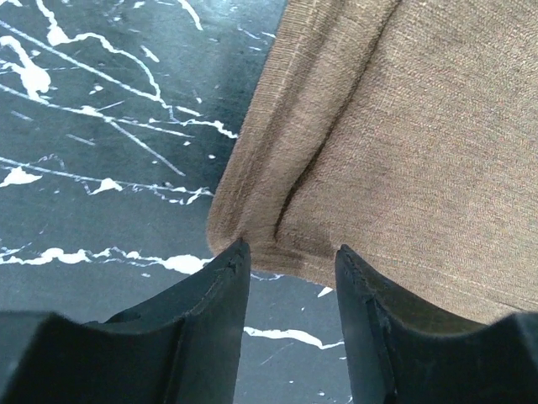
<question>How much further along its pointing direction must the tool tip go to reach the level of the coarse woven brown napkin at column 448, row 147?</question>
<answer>3.7 centimeters</answer>
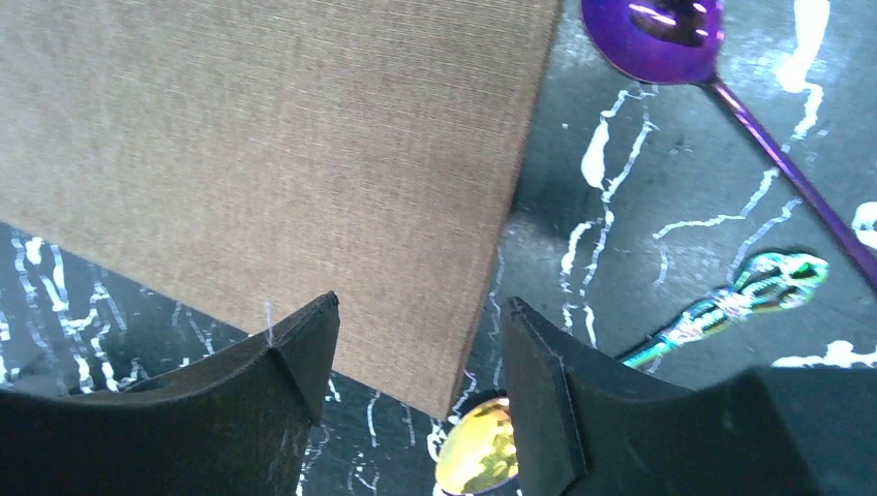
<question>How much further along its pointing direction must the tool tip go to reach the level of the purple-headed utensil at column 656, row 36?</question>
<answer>7.3 centimeters</answer>
